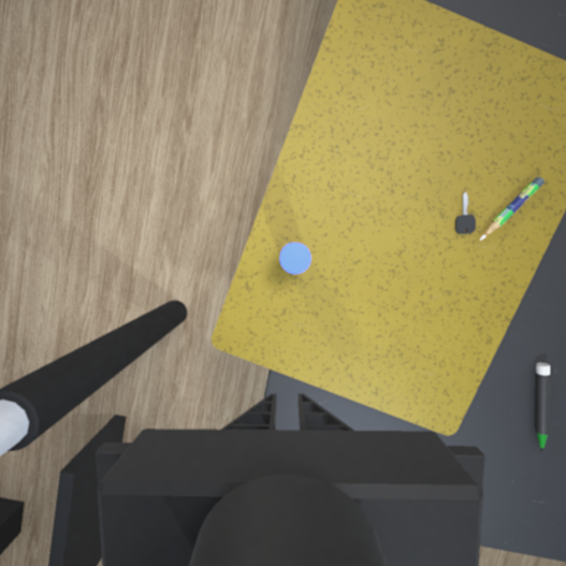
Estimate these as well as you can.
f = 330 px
Q1. Is the marker at [514, 205] more distant from the camera than 70 centimetres? Return a boolean.
A1. False

Q2. Guess how far the cylinder at [295, 258] is from the lens. Answer in cm.
A2. 37.1 centimetres.

Q3. depth of the key at [465, 219]
Answer in cm.
A3. 43.5 centimetres.

Q4. Of the two, the spot at pixel [314, 97] and the spot at pixel [119, 266], which one is farther back?
A4. The spot at pixel [119, 266].

Q5. the depth at the spot at pixel [32, 412] in cm?
A5. 44.9 centimetres.

